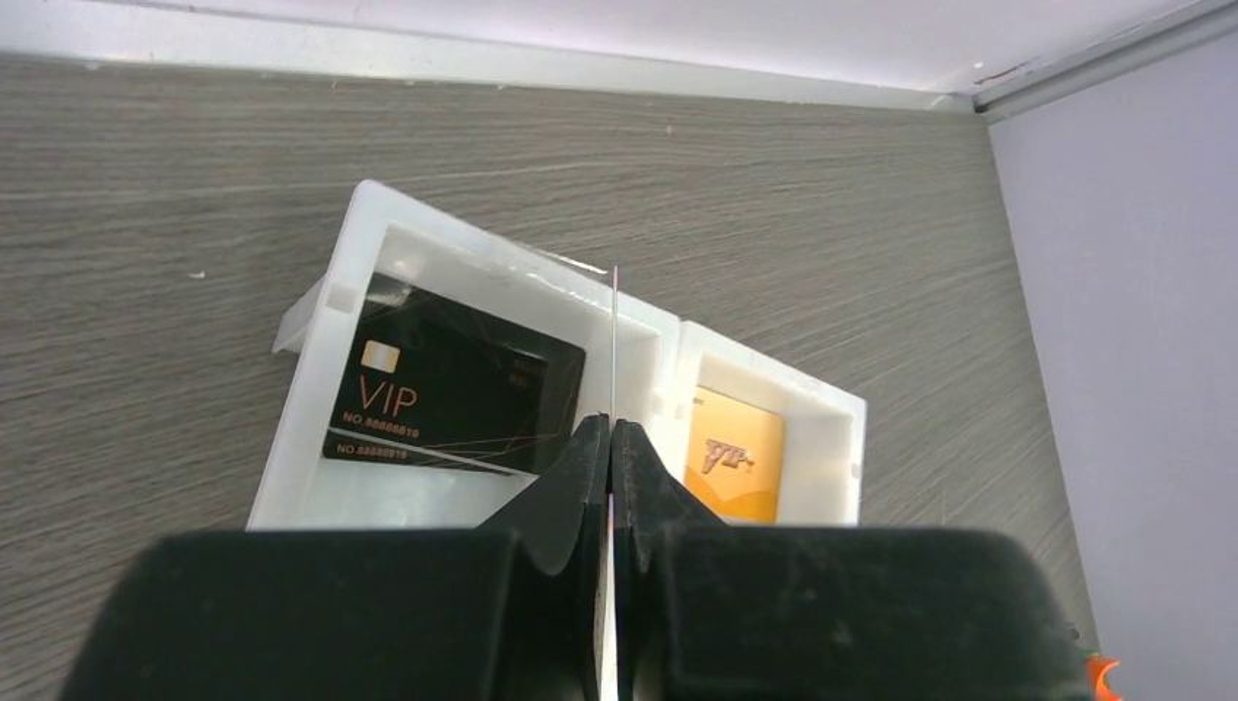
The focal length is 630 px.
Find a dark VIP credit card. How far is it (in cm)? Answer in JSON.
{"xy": [457, 395], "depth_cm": 22.3}
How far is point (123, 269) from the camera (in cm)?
20.1
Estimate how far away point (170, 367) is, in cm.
20.5
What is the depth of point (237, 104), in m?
0.226
